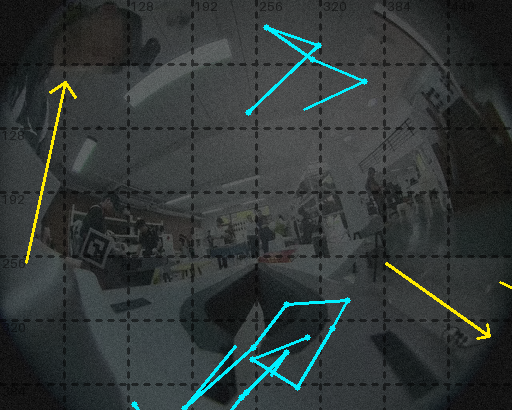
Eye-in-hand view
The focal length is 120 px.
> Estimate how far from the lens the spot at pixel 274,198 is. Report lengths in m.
roughly 5.0 meters
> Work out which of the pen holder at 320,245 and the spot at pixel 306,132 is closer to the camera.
the pen holder at 320,245
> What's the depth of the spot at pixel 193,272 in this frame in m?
roughly 1.7 meters
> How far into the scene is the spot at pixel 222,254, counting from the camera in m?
roughly 2.9 meters
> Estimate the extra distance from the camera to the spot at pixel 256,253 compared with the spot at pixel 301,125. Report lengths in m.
roughly 1.7 meters
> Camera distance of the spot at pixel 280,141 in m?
roughly 2.7 meters
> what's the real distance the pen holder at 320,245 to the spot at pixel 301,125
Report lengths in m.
roughly 2.5 meters
